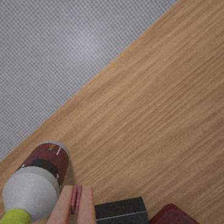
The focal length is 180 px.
> Please report the distance between the lens and the bottle at (36, 184). Answer in a sentence.
The bottle at (36, 184) has a depth from the camera of 8.1 inches.
> I need to know: is the spot at (128, 20) nearer the camera than the spot at (88, 88) is? Reply YES or NO.
NO
> By how much does the camera's distance to the spot at (59, 78) exceed its distance to the spot at (208, 33)? Answer in a sentence.
The front-to-back separation from the spot at (208, 33) back to the spot at (59, 78) is 34.1 inches.
> 20 inches — is the box at (122, 212) closer than that to the camera? Reply YES or NO.
YES
> What is the Euclidean distance between the bottle at (36, 184) and the box at (122, 212)? Answer in a sentence.
The 3D distance between the bottle at (36, 184) and the box at (122, 212) comes to 7.5 inches.
> Depth to the spot at (40, 204), please. Answer in a sentence.
The camera is separated from the spot at (40, 204) by 7.9 inches.
> Give an estimate of the distance between the spot at (88, 88) and the spot at (128, 20). Answer in a sentence.
distance from the spot at (88, 88) to the spot at (128, 20) is roughly 39.3 inches
